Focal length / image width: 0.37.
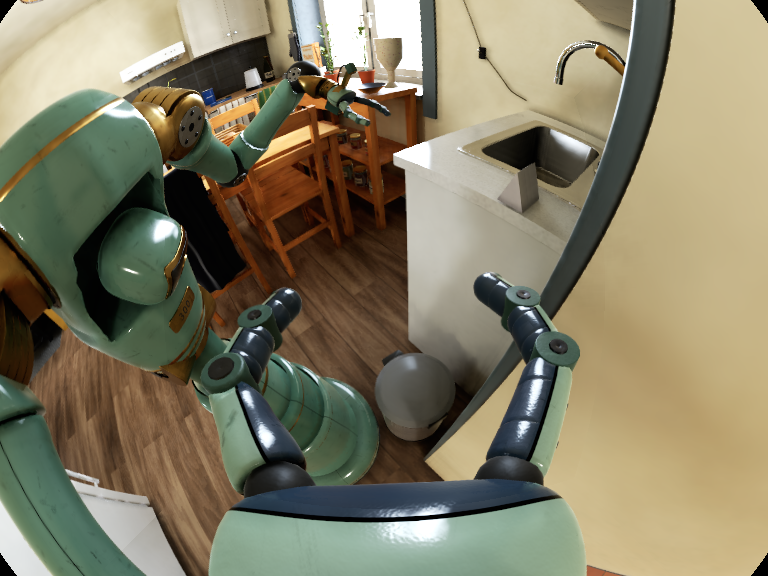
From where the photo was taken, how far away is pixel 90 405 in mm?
1076

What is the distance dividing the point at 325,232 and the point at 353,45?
7036mm

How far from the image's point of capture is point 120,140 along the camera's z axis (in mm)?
145

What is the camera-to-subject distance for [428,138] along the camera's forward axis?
4.971 feet

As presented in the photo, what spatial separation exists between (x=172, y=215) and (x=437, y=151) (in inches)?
39.67

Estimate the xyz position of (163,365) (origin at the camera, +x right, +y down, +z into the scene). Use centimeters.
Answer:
(-28.6, 10.1, 27.7)

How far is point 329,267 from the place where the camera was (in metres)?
1.667

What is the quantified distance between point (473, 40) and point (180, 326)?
1473mm

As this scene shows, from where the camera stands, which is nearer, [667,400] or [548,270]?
[667,400]

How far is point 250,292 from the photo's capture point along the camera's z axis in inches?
62.78

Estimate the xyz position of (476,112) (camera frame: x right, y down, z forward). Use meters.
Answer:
(0.460, -0.872, 1.158)

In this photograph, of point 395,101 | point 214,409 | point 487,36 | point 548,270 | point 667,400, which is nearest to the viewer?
point 214,409

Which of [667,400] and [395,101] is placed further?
[395,101]

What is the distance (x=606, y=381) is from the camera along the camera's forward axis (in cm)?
10.2

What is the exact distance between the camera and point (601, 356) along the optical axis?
0.327 ft

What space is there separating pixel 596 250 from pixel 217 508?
149.3 centimetres

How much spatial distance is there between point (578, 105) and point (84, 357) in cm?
354.2

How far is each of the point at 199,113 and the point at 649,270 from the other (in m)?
0.444

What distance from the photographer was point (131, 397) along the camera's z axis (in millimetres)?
1149

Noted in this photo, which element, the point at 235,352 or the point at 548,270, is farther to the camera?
the point at 548,270

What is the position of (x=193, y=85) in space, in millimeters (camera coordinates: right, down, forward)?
(-1934, -2056, 1859)

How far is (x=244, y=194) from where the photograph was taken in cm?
150.0

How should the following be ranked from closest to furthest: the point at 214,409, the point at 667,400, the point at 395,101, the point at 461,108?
the point at 214,409 < the point at 667,400 < the point at 461,108 < the point at 395,101
